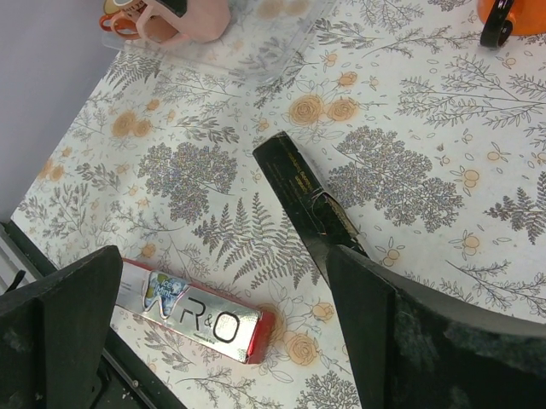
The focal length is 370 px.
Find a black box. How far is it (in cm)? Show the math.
Position in the image: (326, 229)
Endpoints: (288, 217), (328, 193)
Apparent size = √((328 - 288)² + (217 - 193)²) = 47 px
True size ≈ 4.1 cm
Distance from the camera = focal length · true size / apparent size = 370 · 4.1 / 47 = 32.3 cm
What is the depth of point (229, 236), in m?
0.409
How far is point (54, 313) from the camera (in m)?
0.094
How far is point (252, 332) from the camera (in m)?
0.318
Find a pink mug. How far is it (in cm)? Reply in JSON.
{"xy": [202, 23], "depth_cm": 48.1}
